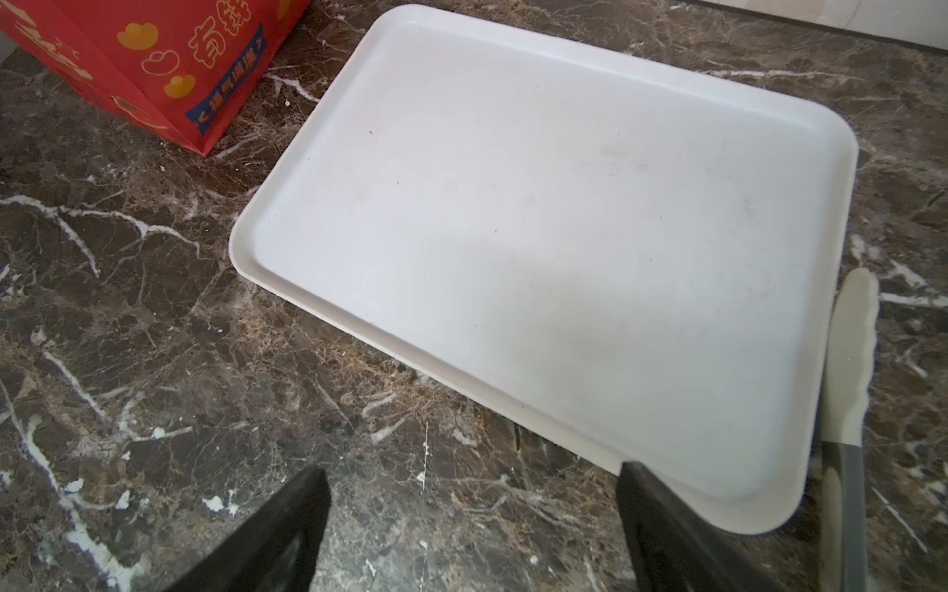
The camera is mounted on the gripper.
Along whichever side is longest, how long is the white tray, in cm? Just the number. 38.4
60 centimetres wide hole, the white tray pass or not Yep
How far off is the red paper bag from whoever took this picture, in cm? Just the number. 24.4
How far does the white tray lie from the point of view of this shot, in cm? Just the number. 23.4
